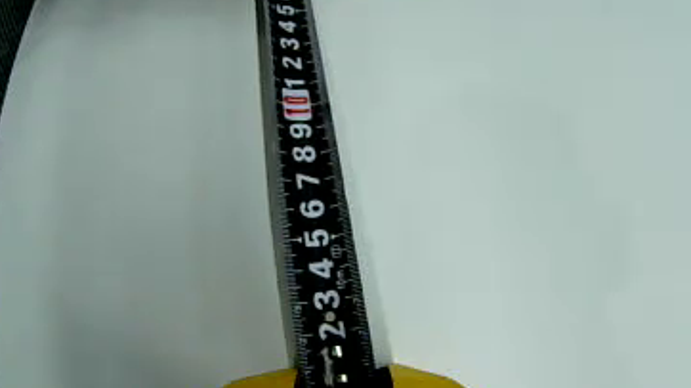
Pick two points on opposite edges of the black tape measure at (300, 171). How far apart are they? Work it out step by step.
Physical size ≈ 2.2 cm
Endpoints: (270, 177), (337, 165)
Size in the image = √((337 - 270)² + (177 - 165)²) = 68 px
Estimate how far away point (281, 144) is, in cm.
13.2
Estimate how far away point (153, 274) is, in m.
0.135
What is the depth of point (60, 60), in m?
0.171
